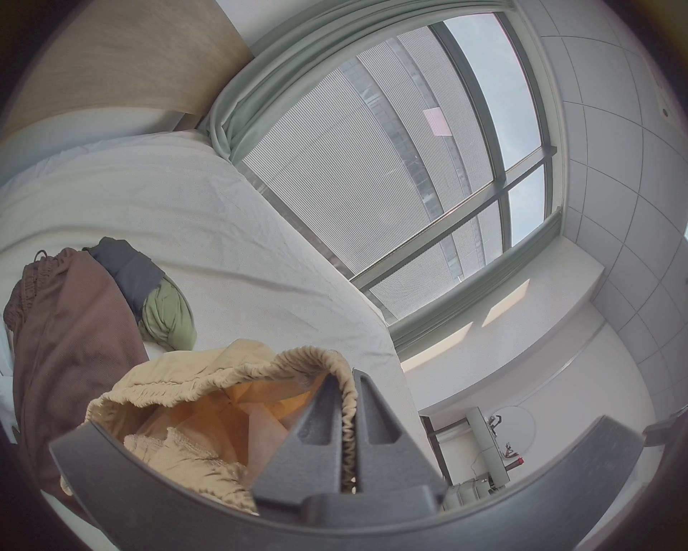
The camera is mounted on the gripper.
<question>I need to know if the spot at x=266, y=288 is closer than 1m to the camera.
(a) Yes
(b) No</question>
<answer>a</answer>
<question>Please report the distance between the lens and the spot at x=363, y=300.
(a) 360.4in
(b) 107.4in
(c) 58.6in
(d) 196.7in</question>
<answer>c</answer>
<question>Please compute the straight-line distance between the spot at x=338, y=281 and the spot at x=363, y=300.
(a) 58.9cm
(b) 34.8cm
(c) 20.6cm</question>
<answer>b</answer>
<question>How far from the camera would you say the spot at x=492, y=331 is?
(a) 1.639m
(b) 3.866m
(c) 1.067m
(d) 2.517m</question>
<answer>a</answer>
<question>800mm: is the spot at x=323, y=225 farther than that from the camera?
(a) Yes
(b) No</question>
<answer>a</answer>
